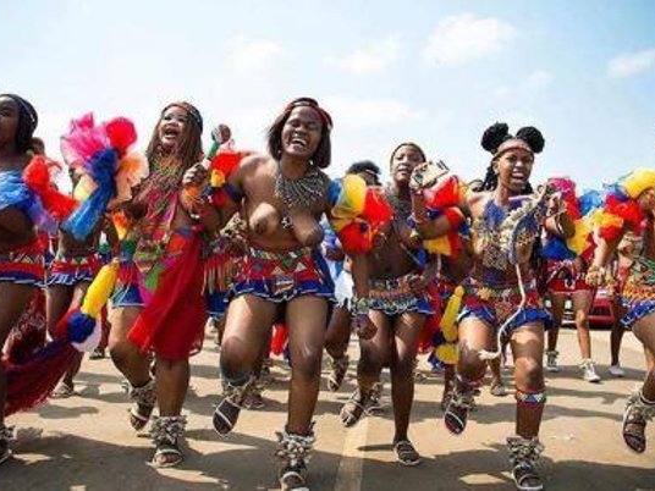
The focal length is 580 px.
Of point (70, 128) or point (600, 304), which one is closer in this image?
point (70, 128)

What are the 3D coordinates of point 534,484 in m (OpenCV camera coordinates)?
(1.36, 1.56, 3.78)

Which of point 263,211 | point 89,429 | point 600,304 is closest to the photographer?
point 263,211

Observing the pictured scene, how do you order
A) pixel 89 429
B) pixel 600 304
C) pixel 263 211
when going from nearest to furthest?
pixel 263 211
pixel 89 429
pixel 600 304

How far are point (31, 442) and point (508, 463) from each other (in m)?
3.65

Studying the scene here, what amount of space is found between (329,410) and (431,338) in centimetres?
139

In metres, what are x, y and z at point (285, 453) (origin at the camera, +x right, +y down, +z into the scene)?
(-0.26, 1.27, 3.54)

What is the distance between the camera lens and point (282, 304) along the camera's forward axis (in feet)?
12.9

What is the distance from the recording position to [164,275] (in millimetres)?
4215

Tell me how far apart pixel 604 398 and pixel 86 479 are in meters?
5.88

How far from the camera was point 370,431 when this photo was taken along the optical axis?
17.0 ft

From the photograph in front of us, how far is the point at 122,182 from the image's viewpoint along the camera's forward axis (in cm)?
433

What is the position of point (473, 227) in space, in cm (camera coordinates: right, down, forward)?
(117, -14, 464)

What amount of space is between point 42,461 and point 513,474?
128 inches

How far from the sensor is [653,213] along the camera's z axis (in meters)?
4.49

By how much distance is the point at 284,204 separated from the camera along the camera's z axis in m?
3.98

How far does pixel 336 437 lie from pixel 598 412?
3161mm

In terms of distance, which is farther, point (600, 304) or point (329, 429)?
point (600, 304)

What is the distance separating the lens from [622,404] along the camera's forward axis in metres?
6.70

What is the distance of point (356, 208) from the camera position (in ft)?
13.4

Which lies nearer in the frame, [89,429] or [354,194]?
[354,194]

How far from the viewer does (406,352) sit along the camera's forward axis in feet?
14.7

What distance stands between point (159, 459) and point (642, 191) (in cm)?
412
